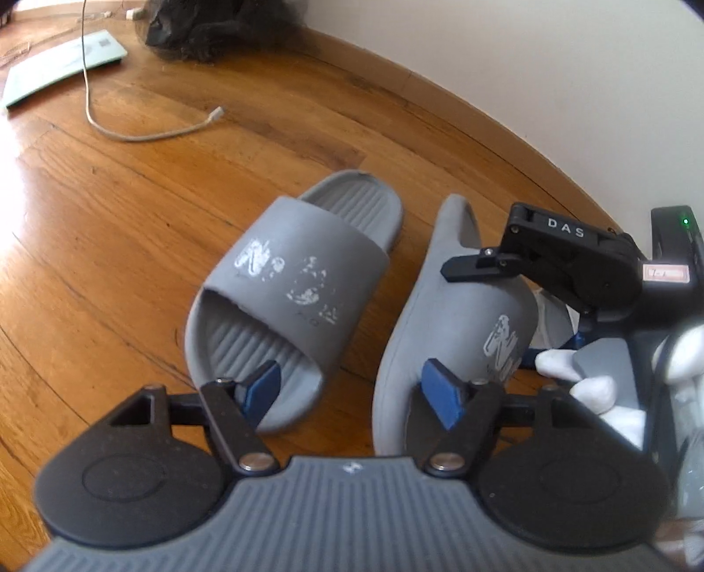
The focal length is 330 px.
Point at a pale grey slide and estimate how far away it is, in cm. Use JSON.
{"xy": [287, 296], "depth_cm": 17.4}
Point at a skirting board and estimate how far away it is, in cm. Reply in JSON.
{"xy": [355, 60], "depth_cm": 51.6}
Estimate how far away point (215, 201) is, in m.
0.26
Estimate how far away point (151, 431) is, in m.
0.06
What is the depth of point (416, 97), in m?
0.54
